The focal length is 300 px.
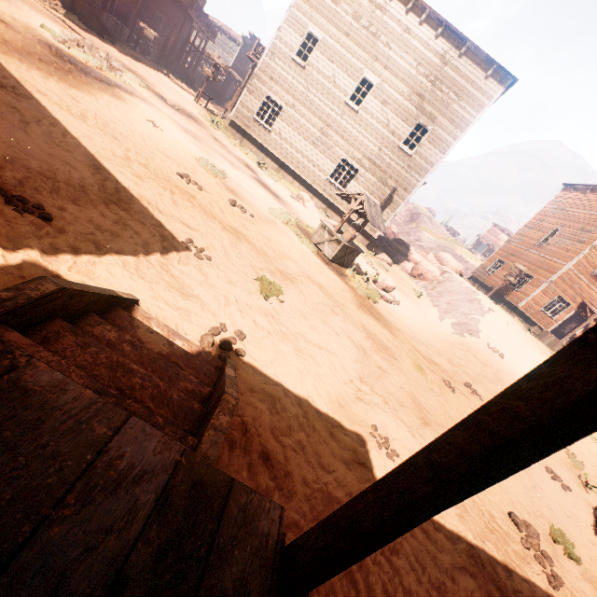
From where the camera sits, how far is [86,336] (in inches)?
69.1

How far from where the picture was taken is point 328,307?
21.4ft

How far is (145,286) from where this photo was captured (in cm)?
327

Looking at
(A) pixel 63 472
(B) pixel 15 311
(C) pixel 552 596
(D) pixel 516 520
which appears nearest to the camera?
(A) pixel 63 472

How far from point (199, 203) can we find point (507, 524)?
7661 mm

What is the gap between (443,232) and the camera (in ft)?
197

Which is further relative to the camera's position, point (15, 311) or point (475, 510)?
point (475, 510)

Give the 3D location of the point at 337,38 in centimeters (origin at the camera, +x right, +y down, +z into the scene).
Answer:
(215, -1440, 1655)

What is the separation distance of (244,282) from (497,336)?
14.5 m

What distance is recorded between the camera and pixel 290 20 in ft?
55.2

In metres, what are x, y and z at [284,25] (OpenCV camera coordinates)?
(-0.82, -15.51, 16.97)

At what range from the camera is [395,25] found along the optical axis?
621 inches

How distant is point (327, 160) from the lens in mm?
18391

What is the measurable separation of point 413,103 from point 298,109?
21.6ft

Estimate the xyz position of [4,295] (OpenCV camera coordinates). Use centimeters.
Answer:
(-134, -1, 136)

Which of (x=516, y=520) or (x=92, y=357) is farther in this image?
(x=516, y=520)

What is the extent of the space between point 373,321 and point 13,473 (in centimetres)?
758

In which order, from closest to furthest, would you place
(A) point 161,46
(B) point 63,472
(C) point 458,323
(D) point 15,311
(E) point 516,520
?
(B) point 63,472 < (D) point 15,311 < (E) point 516,520 < (C) point 458,323 < (A) point 161,46

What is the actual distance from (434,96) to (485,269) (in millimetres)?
17676

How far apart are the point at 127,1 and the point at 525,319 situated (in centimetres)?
3826

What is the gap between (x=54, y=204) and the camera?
11.2 feet

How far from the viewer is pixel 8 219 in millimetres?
2754

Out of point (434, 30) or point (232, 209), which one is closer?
point (232, 209)
